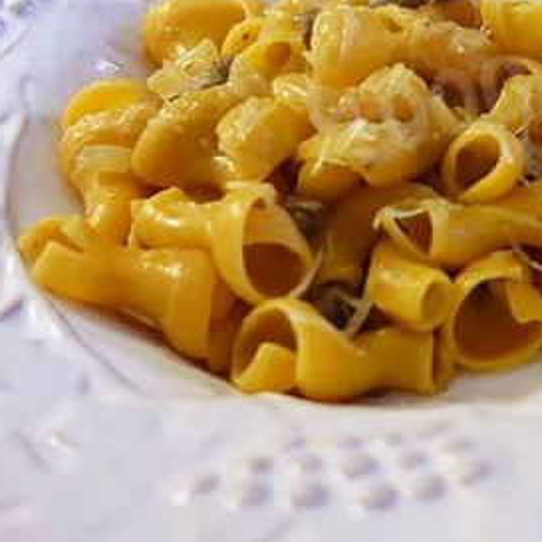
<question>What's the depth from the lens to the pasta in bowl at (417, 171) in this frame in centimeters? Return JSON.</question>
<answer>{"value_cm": 40.5}</answer>
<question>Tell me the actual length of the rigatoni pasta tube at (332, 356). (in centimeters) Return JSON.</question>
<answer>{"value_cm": 4.0}</answer>
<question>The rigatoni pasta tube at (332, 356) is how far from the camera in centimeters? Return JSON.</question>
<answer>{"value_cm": 36.7}</answer>
